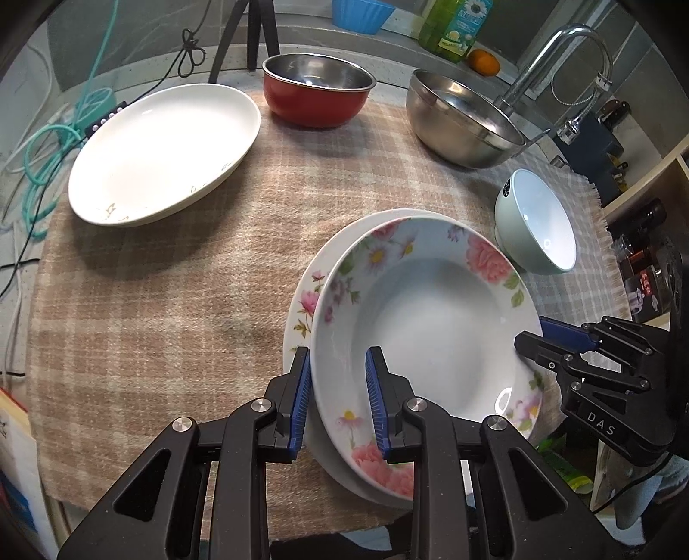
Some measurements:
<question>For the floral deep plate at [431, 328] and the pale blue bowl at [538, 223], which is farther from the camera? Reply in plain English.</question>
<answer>I think the pale blue bowl.</answer>
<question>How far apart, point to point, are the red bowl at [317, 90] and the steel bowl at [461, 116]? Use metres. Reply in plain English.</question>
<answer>It comes to 0.127 metres.</answer>
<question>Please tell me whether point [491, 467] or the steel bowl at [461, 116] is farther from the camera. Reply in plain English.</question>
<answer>The steel bowl at [461, 116] is deeper.</answer>
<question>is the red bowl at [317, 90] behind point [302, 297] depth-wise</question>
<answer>yes</answer>
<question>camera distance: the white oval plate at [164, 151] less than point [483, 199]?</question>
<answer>yes</answer>
